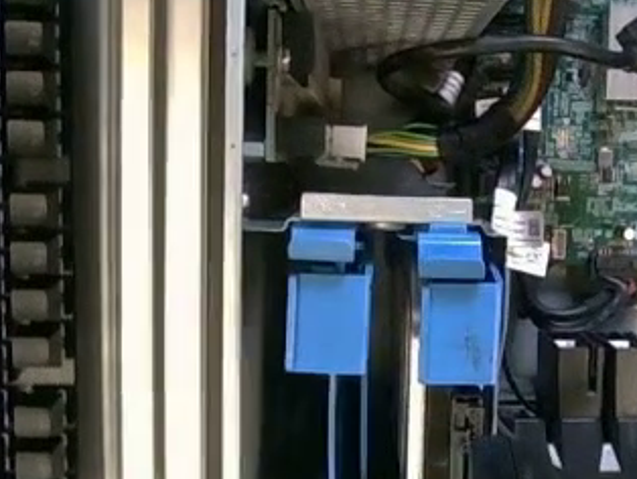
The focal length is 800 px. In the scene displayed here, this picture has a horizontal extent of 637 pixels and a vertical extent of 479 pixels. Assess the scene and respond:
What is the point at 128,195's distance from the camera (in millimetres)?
367

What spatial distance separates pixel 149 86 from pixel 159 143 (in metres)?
0.03

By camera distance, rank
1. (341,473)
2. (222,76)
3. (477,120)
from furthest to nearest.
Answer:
(477,120)
(341,473)
(222,76)

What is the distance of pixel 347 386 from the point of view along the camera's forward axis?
0.800 feet

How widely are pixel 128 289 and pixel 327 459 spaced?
15.6 cm

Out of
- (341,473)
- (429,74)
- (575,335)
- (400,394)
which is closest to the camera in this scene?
(400,394)

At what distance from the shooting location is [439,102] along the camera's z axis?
1.080 feet

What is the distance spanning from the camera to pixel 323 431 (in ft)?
0.82

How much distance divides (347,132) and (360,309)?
7.1 centimetres

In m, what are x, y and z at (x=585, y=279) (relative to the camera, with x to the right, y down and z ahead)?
(0.118, 0.018, 0.343)

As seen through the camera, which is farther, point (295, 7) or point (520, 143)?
point (520, 143)

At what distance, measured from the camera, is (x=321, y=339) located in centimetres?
21.1

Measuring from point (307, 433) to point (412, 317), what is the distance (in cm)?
6.4

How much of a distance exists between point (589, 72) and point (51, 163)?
229 mm

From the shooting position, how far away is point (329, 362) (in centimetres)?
21.2

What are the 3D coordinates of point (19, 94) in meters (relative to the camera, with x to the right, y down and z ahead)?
(-0.115, -0.057, 0.333)

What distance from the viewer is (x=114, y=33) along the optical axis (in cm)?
36.2

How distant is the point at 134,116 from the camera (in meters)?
0.36

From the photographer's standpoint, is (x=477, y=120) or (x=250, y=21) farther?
(x=477, y=120)

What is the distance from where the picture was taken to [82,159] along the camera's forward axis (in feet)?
1.19

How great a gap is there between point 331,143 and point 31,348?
16.4cm

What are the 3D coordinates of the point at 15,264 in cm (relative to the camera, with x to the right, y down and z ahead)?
(-11.9, 1.0, 34.0)

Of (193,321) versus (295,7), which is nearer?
(295,7)
